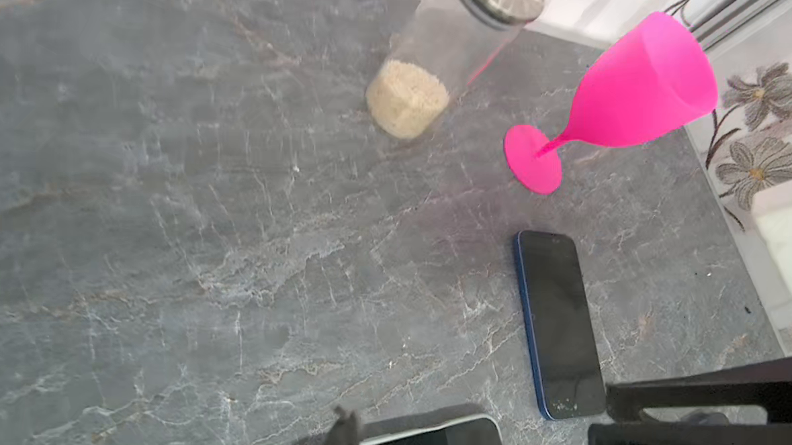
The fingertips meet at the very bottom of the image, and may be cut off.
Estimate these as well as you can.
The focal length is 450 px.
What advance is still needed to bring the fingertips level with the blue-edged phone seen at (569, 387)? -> Ignoring sideways offset, the blue-edged phone seen at (569, 387) is ahead of the fingertips along the gripper's axis by 196 millimetres.
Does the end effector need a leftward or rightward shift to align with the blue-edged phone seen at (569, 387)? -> Aligning the TCP with the blue-edged phone seen at (569, 387) requires a shift to the right.
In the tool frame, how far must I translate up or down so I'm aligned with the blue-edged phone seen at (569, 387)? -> The up/down offset of the blue-edged phone seen at (569, 387) from the tool axis, in the gripper's frame, is 217 millimetres down.
